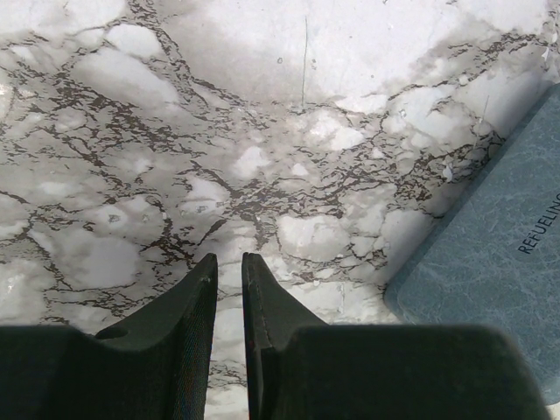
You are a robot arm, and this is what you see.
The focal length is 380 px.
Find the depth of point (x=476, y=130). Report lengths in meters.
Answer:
Approximately 0.209 meters.
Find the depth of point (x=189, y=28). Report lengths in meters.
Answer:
Approximately 0.134 meters.
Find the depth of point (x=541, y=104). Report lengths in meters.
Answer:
Approximately 0.220 meters.
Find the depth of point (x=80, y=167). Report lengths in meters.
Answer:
Approximately 0.129 meters.
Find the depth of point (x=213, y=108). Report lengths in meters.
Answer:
Approximately 0.145 meters.
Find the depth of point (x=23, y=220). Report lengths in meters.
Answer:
Approximately 0.125 meters.
